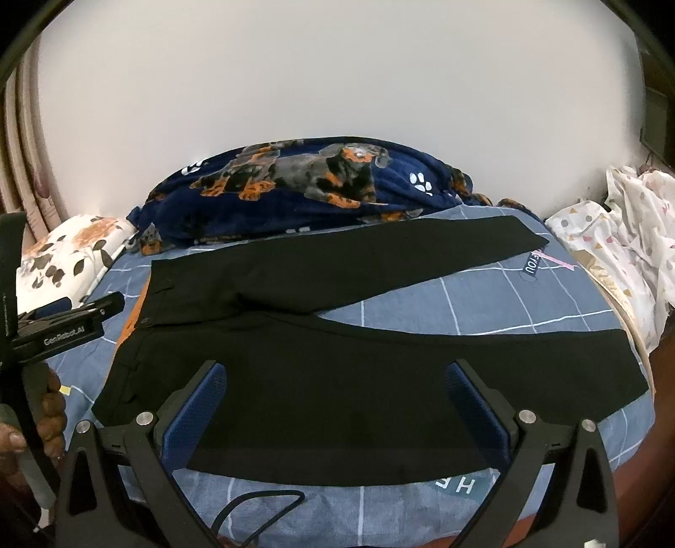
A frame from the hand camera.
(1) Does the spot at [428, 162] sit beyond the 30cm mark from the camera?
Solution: Yep
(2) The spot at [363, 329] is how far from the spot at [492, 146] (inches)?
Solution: About 24.9in
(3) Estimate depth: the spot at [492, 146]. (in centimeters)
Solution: About 54.0cm
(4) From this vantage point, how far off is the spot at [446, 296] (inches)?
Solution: About 13.8in
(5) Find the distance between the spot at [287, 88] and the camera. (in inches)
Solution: About 18.5in
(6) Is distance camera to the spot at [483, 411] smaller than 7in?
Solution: Yep
